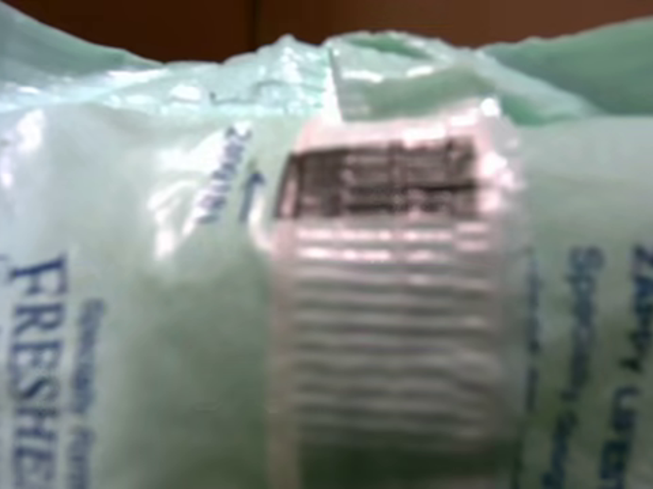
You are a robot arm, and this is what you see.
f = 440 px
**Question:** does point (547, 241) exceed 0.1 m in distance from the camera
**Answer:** No

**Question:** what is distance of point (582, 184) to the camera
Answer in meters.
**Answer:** 0.057

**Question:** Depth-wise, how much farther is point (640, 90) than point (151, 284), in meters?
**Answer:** 0.061

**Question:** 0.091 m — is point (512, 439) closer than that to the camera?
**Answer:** Yes

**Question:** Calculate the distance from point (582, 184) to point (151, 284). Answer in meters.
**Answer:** 0.062

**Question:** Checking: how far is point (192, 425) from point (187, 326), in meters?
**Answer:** 0.014

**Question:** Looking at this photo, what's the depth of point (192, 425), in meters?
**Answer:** 0.062

